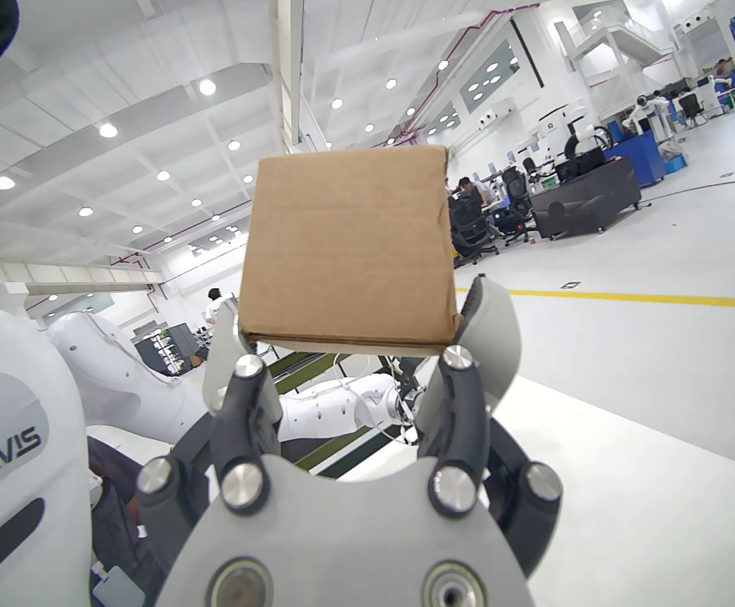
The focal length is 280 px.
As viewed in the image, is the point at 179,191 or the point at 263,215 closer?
the point at 263,215

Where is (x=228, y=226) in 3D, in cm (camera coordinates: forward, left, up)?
(595.7, 308.1, 167.2)

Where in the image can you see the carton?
(345, 247)

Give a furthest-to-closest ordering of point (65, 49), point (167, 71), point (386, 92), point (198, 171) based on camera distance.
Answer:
point (386, 92)
point (198, 171)
point (167, 71)
point (65, 49)

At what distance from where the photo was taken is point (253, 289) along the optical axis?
10.6cm

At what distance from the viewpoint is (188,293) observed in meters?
5.608

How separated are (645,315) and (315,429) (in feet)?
6.171

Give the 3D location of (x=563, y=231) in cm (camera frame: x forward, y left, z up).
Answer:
(299.3, -211.1, 77.7)

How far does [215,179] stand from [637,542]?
6.372 metres

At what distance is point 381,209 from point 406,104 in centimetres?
677.5

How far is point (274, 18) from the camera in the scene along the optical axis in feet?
9.631

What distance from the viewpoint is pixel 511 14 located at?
4090 mm

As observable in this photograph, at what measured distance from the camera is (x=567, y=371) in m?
1.436

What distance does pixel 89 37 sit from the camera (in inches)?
88.25

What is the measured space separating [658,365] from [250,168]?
6339mm

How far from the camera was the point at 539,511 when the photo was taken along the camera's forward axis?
6.9cm

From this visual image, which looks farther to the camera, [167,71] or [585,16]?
[585,16]

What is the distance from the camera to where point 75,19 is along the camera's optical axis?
2049mm
